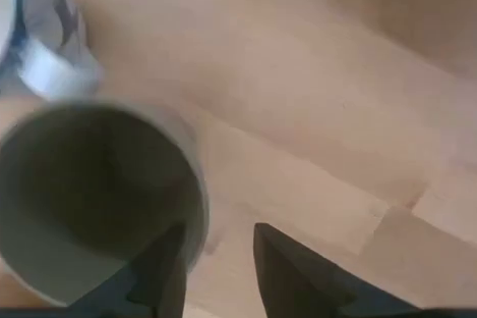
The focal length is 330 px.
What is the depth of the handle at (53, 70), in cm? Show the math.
Physical size ≈ 3.3 cm
Edge pixels: (20, 66), (101, 78)
Apparent size = √((101 − 20)² + (78 − 66)²) = 82 px
Depth = focal length × physical size / apparent size = 330 × 3.3 / 82 = 13.3 cm
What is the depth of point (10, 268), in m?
0.12
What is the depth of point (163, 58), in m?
0.22
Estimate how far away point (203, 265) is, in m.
0.26
